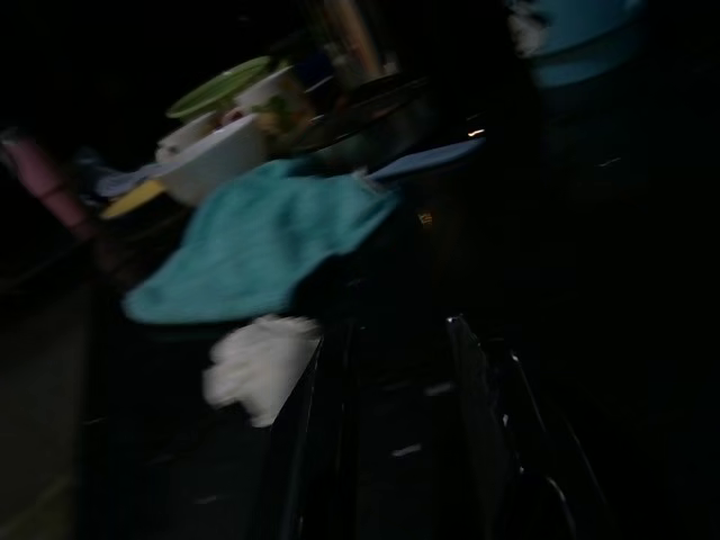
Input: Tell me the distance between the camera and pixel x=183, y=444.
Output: The distance from the camera to pixel x=183, y=444 is 190 millimeters.
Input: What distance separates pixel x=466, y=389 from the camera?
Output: Pixel x=466, y=389 lies at roughly 91 millimeters from the camera.
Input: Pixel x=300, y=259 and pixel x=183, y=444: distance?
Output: The distance from pixel x=300, y=259 to pixel x=183, y=444 is 115 millimeters.
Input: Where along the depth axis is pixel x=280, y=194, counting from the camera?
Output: The distance from the camera to pixel x=280, y=194 is 319 millimeters.
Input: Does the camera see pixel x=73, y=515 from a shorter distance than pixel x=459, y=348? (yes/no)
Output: No
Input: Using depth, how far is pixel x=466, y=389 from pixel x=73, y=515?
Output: Pixel x=466, y=389 and pixel x=73, y=515 sit about 186 millimeters from each other.
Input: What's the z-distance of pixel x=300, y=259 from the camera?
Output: The photo places pixel x=300, y=259 at a depth of 264 millimeters.
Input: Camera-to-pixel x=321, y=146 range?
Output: Pixel x=321, y=146 is at a depth of 381 millimeters.
